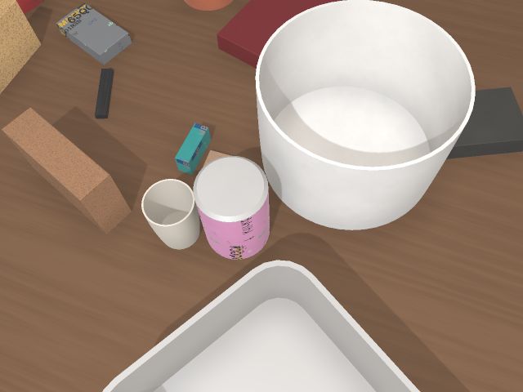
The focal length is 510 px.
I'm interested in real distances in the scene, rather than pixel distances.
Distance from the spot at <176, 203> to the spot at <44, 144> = 15.5 cm
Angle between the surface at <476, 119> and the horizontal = 0 degrees
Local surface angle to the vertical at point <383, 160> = 90 degrees
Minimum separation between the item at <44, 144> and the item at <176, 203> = 3.8 cm
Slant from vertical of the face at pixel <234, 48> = 1 degree
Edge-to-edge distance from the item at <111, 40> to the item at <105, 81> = 1.3 cm
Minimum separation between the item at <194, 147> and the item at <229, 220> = 5.9 cm
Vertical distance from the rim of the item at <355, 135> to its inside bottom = 13.9 cm
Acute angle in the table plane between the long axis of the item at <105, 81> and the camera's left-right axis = 88 degrees
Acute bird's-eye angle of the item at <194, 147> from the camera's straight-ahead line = 26 degrees
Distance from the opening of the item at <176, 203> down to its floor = 6.8 cm
